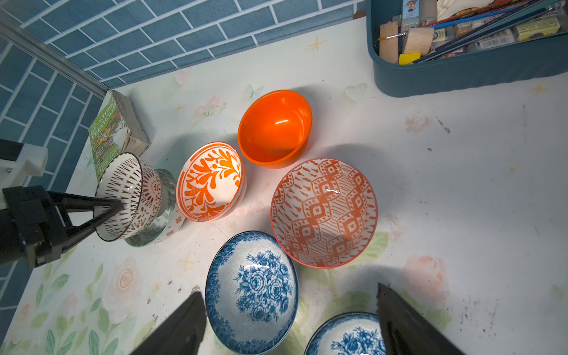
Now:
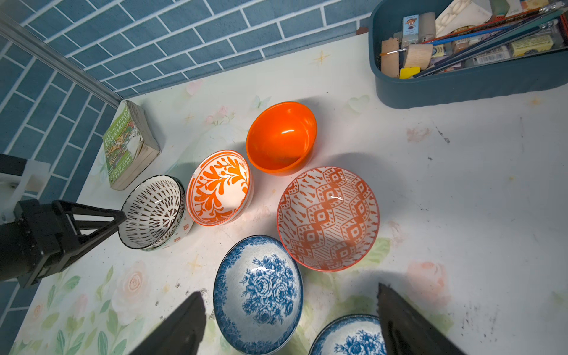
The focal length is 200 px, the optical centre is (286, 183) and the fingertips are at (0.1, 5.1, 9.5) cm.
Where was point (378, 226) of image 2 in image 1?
[376, 220]
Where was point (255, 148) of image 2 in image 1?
[248, 140]
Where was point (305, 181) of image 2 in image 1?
[300, 174]
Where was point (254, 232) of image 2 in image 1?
[248, 227]
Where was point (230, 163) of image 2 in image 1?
[222, 156]
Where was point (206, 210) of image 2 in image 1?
[197, 205]
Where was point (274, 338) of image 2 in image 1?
[269, 337]
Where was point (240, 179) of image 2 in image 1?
[232, 172]
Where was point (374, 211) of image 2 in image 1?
[371, 205]
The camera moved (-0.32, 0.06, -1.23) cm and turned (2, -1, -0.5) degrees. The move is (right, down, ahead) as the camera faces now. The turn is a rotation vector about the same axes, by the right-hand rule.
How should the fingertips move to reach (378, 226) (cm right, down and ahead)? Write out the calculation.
Match in image 1: (376, 220)
Lens distortion: small
Corrected for the turn = (376, 220) rotated by (-2, 1, 0.5) degrees = (381, 228)
Parallax in x = 381 − 378 = 3 px, too small to triangulate
Estimated depth ≈ 21.2 cm
Right of the camera ≈ 9.7 cm
Down from the camera ≈ 4.3 cm
From the fingertips = (right, down, depth) − fingertips = (9.7, 4.3, 21.2) − (0.1, 5.1, 9.5) = (9.6, -0.8, 11.7) cm
Would closing now pinch that exact spot? no
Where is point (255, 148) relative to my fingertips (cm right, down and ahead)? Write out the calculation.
Match in image 1: (248, 140)
Lens distortion: small
Corrected for the turn = (248, 140) rotated by (-2, 1, 0.5) degrees = (252, 147)
Parallax in x = 252 − 255 = -3 px, too small to triangulate
Estimated depth ≈ 31.8 cm
Right of the camera ≈ -4.8 cm
Down from the camera ≈ -5.1 cm
From the fingertips = (right, down, depth) − fingertips = (-4.8, -5.1, 31.8) − (0.1, 5.1, 9.5) = (-4.9, -10.2, 22.3) cm
Would closing now pinch that exact spot? no
